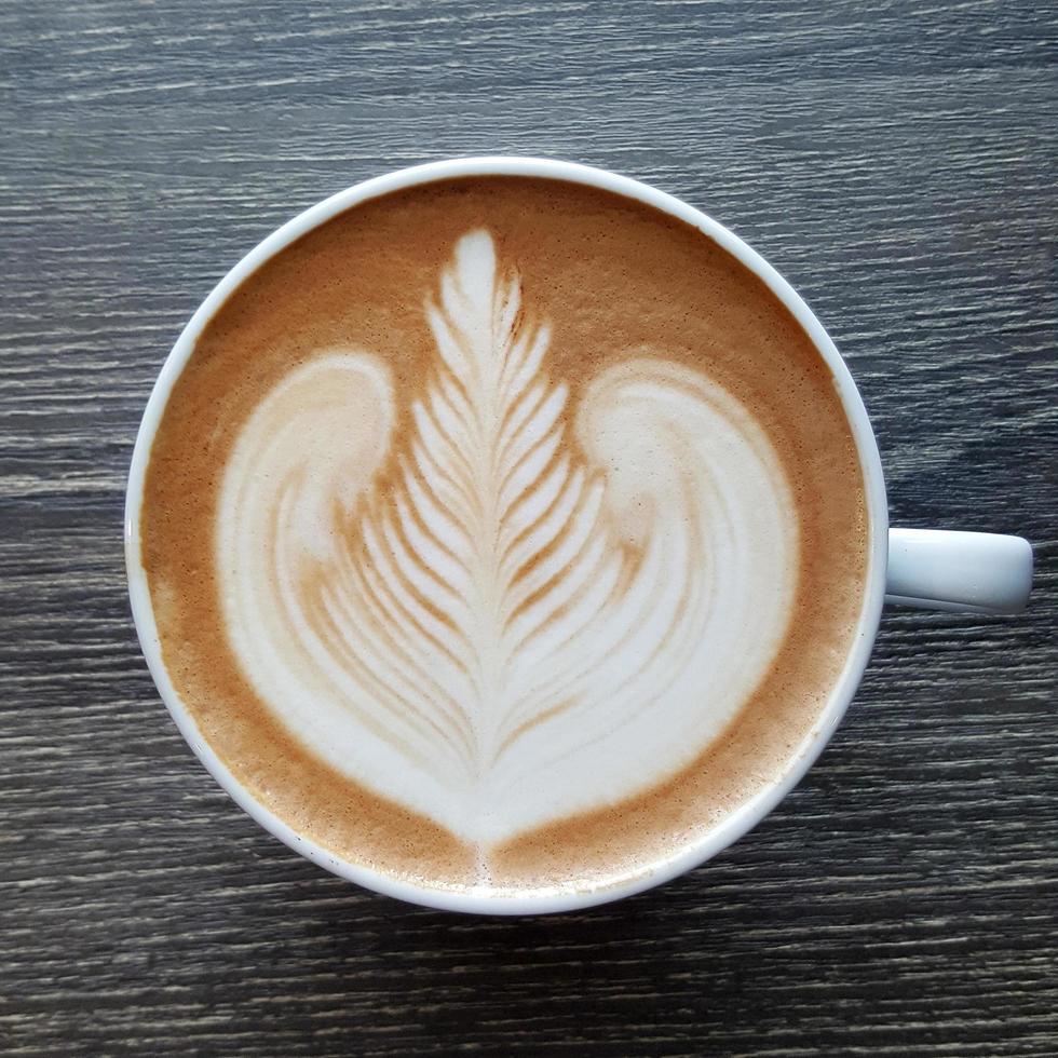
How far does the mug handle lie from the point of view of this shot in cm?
I'd say 24.1 cm.
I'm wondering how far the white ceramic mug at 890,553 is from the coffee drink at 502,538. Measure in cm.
approx 5.8 cm
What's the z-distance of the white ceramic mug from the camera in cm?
Approximately 24.1 cm.
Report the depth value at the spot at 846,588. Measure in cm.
Roughly 23.8 cm from the viewpoint.
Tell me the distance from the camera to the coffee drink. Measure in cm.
Looks like 23.8 cm.
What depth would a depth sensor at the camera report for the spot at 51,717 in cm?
It's 27.3 cm away.
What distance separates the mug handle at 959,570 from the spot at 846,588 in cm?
Approximately 1.8 cm.
